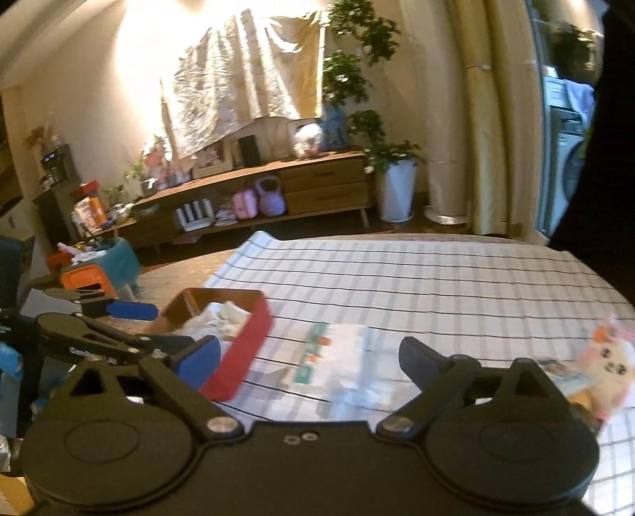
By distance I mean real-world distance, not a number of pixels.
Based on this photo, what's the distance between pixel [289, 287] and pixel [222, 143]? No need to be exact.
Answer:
Roughly 1.7 meters
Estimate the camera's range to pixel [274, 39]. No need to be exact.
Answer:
Roughly 1.4 meters
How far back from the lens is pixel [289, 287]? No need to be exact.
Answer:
Roughly 0.6 meters
